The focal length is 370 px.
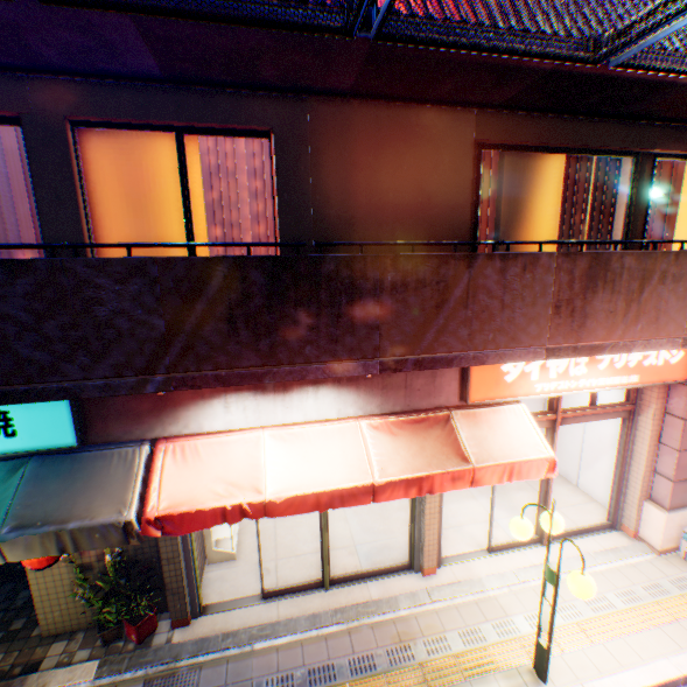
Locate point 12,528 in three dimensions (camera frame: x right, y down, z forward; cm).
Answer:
(-335, 188, 388)

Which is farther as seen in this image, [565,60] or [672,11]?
[565,60]

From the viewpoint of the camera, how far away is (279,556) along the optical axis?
697 cm

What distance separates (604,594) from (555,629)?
1250mm

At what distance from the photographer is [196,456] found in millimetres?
4619

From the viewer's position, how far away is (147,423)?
4611 millimetres

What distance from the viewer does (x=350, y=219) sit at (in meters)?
4.81

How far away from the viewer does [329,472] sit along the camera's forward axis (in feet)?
15.3

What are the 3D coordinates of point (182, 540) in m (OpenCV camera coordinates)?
(-2.35, 2.88, 5.52)

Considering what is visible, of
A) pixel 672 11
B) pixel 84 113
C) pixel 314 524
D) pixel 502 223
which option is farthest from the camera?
pixel 314 524

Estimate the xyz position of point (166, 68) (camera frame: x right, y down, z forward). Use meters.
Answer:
(-1.80, -2.79, 3.83)

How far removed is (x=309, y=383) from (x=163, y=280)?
87.9 inches

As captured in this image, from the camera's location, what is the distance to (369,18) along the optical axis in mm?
3266

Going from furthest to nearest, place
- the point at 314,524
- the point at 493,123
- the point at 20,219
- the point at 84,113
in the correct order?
the point at 314,524, the point at 493,123, the point at 20,219, the point at 84,113

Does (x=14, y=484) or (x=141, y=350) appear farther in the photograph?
(x=14, y=484)

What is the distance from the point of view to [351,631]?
5.52 metres

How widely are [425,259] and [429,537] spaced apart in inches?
190

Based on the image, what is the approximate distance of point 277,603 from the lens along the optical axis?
6022 millimetres

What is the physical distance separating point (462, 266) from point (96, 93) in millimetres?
4276

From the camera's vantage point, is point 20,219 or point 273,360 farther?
point 20,219

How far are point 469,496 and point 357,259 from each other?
7127 mm

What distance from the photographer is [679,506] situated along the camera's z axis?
21.7ft

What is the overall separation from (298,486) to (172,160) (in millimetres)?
4280
